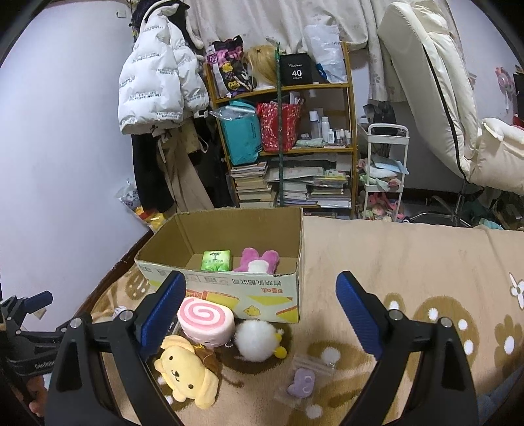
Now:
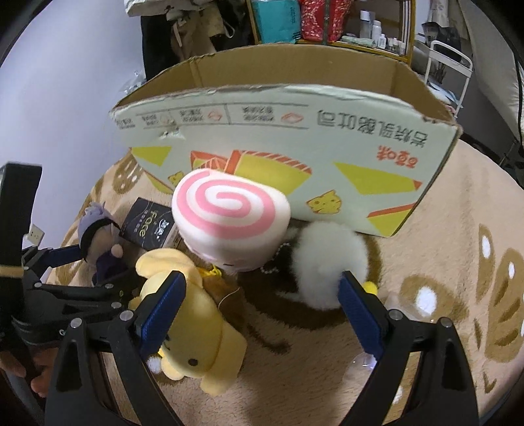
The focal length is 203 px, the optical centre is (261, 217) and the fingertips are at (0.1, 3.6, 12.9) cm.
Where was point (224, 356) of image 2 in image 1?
[206, 385]
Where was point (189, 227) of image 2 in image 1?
[185, 325]
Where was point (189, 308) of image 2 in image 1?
[187, 360]
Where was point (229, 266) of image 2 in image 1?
[207, 343]
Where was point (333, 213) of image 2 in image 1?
[258, 315]
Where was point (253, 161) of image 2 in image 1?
[213, 295]
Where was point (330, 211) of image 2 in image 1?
[256, 314]
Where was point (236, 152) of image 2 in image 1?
[205, 291]
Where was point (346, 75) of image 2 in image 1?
[272, 227]
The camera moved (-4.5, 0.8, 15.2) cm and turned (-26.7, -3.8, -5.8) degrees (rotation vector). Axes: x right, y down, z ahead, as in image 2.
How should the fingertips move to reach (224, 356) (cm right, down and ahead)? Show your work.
In image 1: (206, 385)
Lens distortion: too large to triangulate
Depth by eye ≈ 10.3 cm
Right of the camera ≈ -2.3 cm
Down from the camera ≈ 8.6 cm
From the fingertips = (right, down, depth) - fingertips = (-2.3, 8.6, 10.3) - (0.1, 3.6, 12.9) = (-2.4, 5.0, -2.6) cm
Between the fingers? no
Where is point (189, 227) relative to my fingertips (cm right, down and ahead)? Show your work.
In image 1: (185, 325)
Lens distortion: too large to triangulate
Depth by eye ≈ 11.7 cm
Right of the camera ≈ -4.4 cm
Down from the camera ≈ 0.6 cm
From the fingertips = (right, down, depth) - fingertips = (-4.4, 0.6, 11.7) - (0.1, 3.6, 12.9) = (-4.5, -3.0, -1.2) cm
Between the fingers? no
